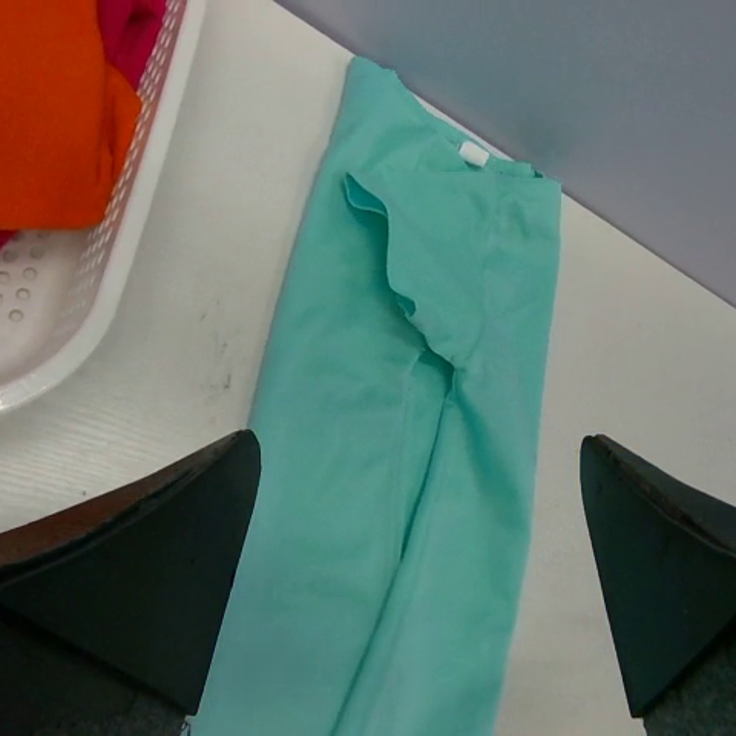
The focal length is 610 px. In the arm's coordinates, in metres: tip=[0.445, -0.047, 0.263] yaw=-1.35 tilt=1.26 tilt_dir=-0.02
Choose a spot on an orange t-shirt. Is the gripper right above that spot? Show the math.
Orange t-shirt: pixel (43, 111)
Where the gripper would land: (189, 505)
Offset right in the picture ≈ -0.103 m
Offset up in the picture ≈ 0.173 m
Picture right, in the arm's axes = (cos(yaw), sin(yaw)) = (cos(-1.35), sin(-1.35)) = (0.219, -0.976)
Picture up, in the arm's axes = (-sin(yaw), cos(yaw)) = (0.976, 0.219)
Move = offset right * picture right + offset up * picture up = -0.103 * (0.219, -0.976) + 0.173 * (0.976, 0.219) = (0.146, 0.138) m
New position = tip + move = (0.445, -0.047) + (0.146, 0.138) = (0.591, 0.091) m
Distance to move = sqrt(0.146^2 + 0.138^2) = 0.201 m
Lined up (within 0.02 m)? 0.201 >= 0.02, so no
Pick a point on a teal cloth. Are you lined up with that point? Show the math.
Teal cloth: pixel (368, 627)
Where the gripper would land: (189, 505)
Offset right in the picture ≈ 0.119 m
Offset up in the picture ≈ -0.071 m
Picture right, in the arm's axes = (cos(yaw), sin(yaw)) = (cos(-1.35), sin(-1.35)) = (0.219, -0.976)
Picture up, in the arm's axes = (-sin(yaw), cos(yaw)) = (0.976, 0.219)
Move = offset right * picture right + offset up * picture up = 0.119 * (0.219, -0.976) + (-0.071) * (0.976, 0.219) = (-0.043, -0.132) m
New position = tip + move = (0.445, -0.047) + (-0.043, -0.132) = (0.402, -0.179) m
Distance to move = sqrt((-0.043)^2 + (-0.132)^2) = 0.139 m
Lined up (within 0.02 m)? 0.139 >= 0.02, so no
